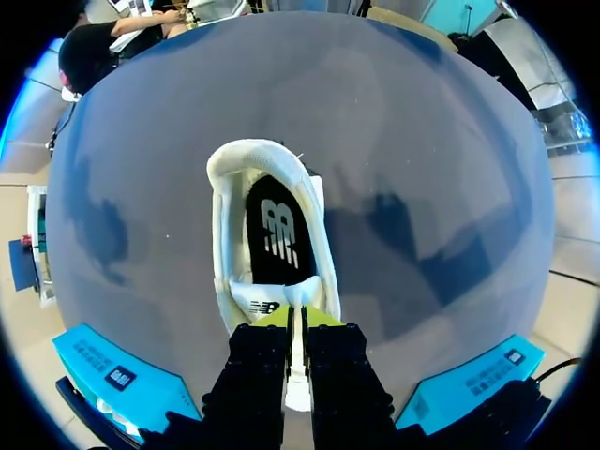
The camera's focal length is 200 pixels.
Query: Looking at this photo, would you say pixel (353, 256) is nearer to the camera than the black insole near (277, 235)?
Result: No
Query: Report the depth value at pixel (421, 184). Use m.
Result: 0.200 m, roughly.
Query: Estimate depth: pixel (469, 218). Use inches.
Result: 7.9 in.
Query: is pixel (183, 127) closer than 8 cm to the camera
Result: No
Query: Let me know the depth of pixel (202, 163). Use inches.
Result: 8.0 in or so.
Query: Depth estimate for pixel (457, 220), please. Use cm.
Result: That's 20.1 cm.
